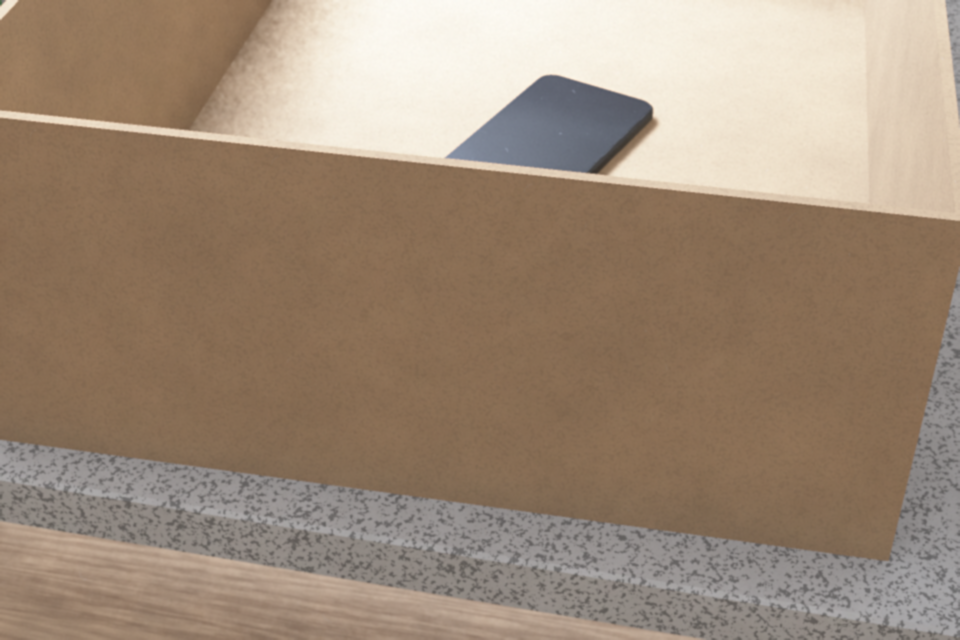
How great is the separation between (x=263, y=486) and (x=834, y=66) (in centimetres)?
49.7

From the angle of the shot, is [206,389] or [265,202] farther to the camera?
[206,389]

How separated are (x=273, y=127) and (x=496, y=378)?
0.344 m

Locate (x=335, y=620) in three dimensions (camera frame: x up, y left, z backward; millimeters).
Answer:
(-305, 147, -1608)

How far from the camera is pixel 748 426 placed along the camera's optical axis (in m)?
0.630

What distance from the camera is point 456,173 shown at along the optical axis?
583mm

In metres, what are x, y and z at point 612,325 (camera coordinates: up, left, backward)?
(-0.002, -0.051, -0.612)

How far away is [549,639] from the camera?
5.222ft

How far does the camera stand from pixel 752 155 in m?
0.909

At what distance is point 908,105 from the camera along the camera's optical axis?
2.435 feet

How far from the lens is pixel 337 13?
1.045 m

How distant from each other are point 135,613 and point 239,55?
79.6 cm

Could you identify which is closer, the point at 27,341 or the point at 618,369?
the point at 618,369

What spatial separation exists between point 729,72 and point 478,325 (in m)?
0.426

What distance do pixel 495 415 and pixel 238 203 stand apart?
0.448 ft

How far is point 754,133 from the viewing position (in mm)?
929

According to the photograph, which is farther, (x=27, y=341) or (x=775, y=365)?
(x=27, y=341)

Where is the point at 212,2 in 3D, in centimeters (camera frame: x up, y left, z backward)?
(18.8, 15.8, -93.8)

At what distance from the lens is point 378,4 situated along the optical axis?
1.056 metres

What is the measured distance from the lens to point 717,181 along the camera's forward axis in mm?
887

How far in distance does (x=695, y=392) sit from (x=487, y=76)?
40.6 centimetres
